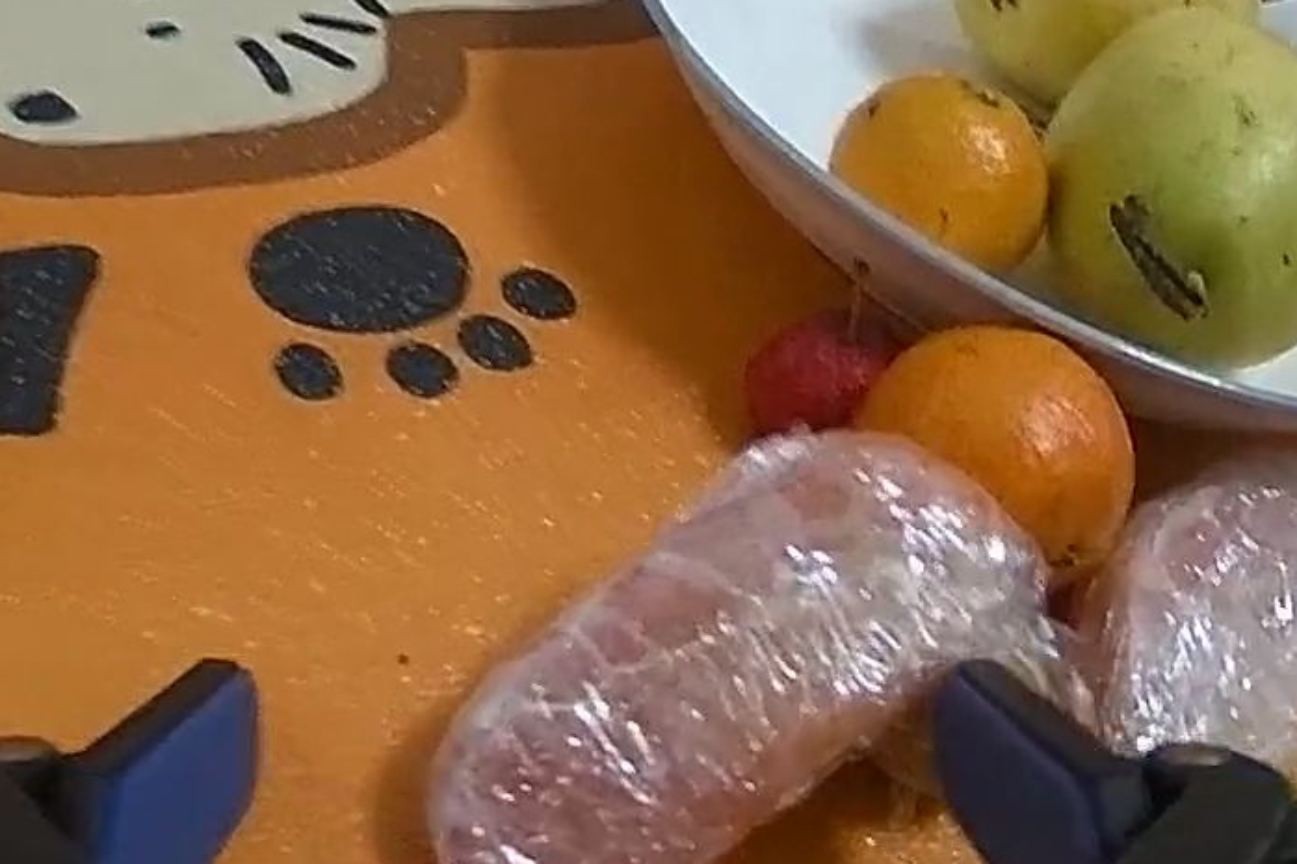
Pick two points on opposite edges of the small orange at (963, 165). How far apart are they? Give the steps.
Physical size ≈ 3.6 cm
Edges: (862, 100), (1043, 217)
Apparent size = √((1043 − 862)² + (217 − 100)²) = 216 px
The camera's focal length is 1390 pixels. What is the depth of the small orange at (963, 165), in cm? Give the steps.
Distance from the camera = focal length × physical size / apparent size = 1390 × 3.6 / 216 = 23.2 cm
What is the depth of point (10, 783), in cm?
9.0
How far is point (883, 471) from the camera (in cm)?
16.5
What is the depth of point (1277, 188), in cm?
20.6
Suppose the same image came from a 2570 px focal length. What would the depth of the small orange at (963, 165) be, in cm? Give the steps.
Distance from the camera = focal length × physical size / apparent size = 2570 × 3.6 / 216 = 42.8 cm
